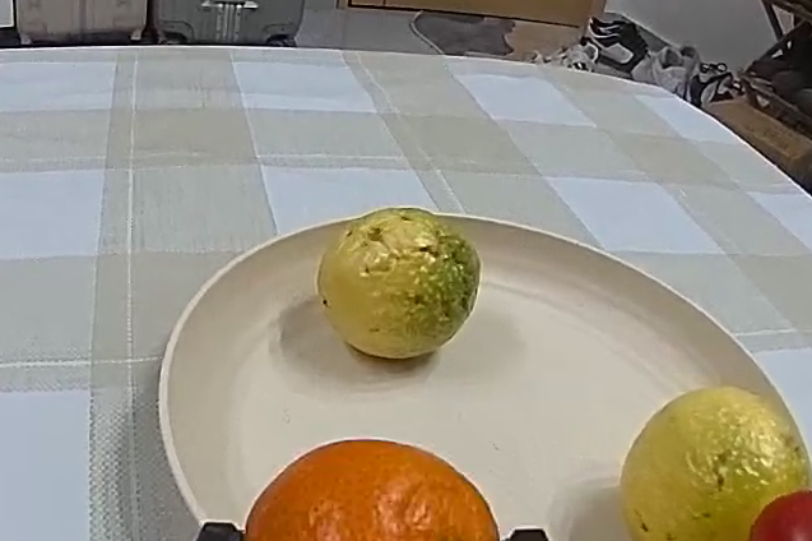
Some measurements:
Before grasping, the arm should get the plate located at (572, 346) into the image centre. Should the camera yaw left or right?
right
Sharing only one half of the picture, right or left, which half would mostly leave out the plate located at (572, 346)?
left
